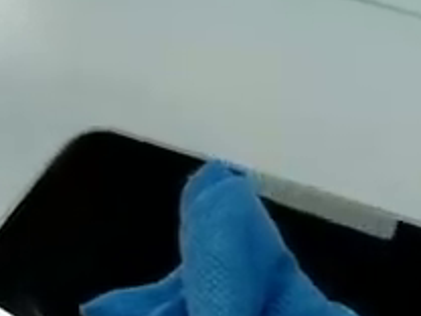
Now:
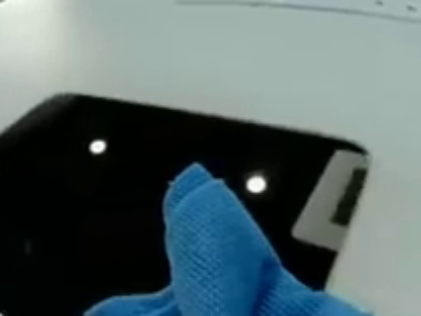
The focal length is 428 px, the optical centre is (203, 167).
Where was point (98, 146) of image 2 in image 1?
hidden
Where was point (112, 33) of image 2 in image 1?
[126, 10]
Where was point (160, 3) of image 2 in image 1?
out of view
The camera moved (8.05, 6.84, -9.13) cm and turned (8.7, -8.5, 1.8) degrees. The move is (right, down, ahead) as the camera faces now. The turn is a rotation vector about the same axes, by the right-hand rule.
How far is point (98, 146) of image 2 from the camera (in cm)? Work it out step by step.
Match in image 1: hidden, so can't triangulate
Estimated depth ≈ 24.3 cm
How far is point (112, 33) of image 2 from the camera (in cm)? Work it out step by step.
Match in image 1: (126, 10)
Lens distortion: too large to triangulate
Estimated depth ≈ 42.4 cm
